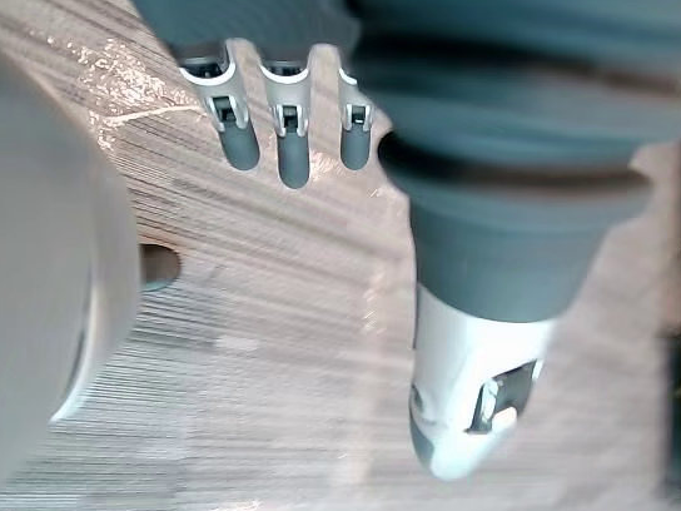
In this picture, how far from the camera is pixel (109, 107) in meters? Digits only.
0.512

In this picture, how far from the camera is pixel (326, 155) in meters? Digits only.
0.673

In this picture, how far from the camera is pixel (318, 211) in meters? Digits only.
0.660

